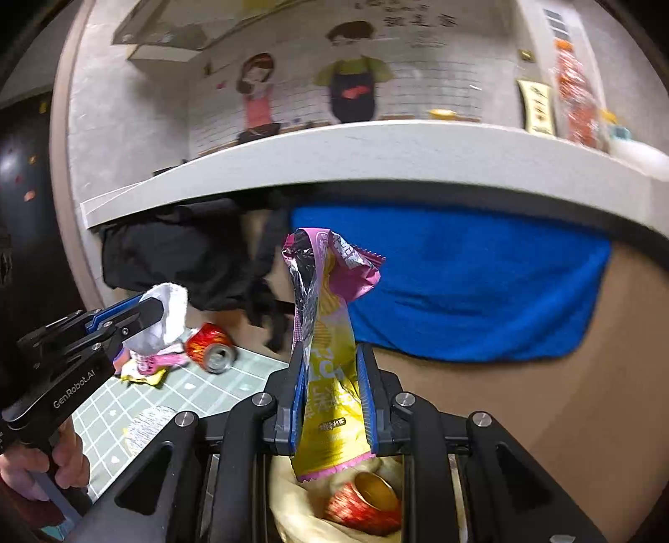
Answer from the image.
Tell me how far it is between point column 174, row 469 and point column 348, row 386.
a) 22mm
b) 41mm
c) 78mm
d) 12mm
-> c)
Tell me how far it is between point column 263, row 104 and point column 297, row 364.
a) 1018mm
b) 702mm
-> a)
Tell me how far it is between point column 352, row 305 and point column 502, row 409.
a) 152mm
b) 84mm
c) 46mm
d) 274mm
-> d)
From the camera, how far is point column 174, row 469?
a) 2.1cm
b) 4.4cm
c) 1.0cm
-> b)
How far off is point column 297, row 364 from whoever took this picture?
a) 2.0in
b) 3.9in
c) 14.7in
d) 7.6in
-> b)
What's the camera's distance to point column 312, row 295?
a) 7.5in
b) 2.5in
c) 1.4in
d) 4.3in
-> d)
